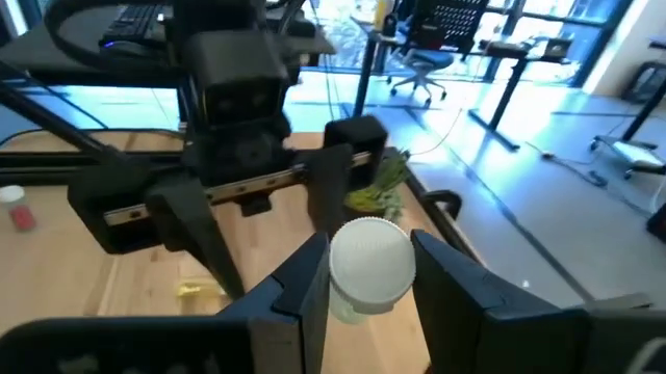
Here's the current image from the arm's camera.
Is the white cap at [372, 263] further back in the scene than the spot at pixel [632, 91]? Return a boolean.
false
